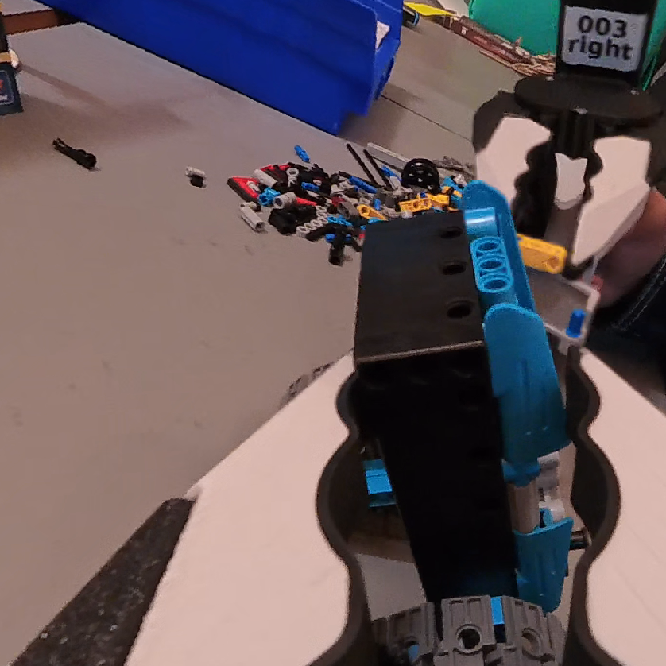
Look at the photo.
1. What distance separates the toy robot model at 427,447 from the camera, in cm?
Maybe 12.3 centimetres.
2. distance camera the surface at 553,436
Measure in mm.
Close to 124 millimetres.
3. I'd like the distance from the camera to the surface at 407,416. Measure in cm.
Roughly 12.0 centimetres from the viewpoint.
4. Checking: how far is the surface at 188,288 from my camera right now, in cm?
About 34.4 centimetres.
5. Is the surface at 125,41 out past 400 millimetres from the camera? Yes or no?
Yes.
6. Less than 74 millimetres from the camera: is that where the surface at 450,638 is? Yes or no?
No.
